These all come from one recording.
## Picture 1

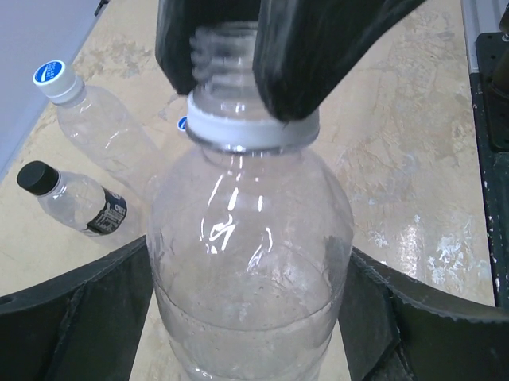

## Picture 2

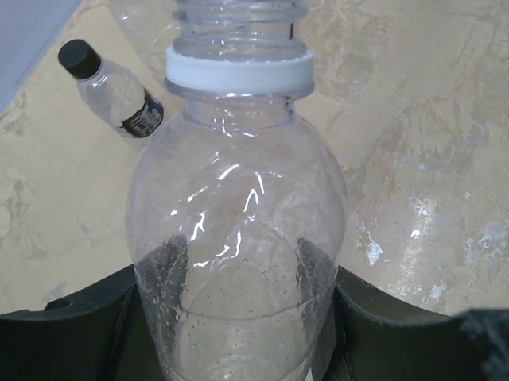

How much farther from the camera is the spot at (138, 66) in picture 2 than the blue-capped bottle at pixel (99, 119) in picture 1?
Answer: 16.0 centimetres
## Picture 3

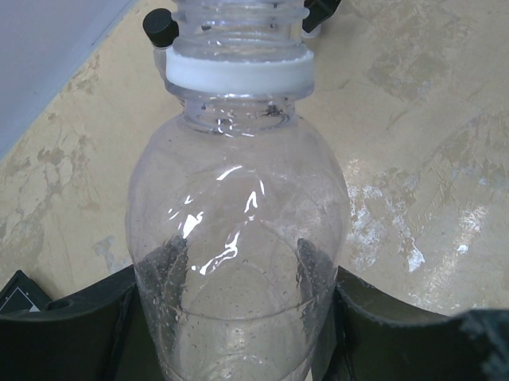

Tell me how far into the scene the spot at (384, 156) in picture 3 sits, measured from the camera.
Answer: approx. 35.4 centimetres
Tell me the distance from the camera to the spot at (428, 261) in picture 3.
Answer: approx. 31.2 centimetres
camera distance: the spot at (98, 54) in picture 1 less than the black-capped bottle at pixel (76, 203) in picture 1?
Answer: no
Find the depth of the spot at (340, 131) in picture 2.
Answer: approx. 36.8 centimetres
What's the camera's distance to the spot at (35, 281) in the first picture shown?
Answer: approx. 41.1 centimetres
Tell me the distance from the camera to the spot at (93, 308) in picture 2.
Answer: approx. 6.8 centimetres
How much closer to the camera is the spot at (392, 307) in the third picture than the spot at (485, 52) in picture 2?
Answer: 29.8 centimetres
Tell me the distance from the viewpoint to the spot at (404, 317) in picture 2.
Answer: approx. 6.4 centimetres
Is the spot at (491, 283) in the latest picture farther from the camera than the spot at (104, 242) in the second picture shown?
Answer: no
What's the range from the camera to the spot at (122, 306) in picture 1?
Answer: approx. 9.0 centimetres
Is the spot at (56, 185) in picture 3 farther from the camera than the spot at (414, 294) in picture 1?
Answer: yes
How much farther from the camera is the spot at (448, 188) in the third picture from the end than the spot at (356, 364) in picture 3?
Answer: 30.0 centimetres
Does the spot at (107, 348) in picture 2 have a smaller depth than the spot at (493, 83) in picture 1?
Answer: yes
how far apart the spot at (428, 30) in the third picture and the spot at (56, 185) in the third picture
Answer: approx. 54.4 centimetres
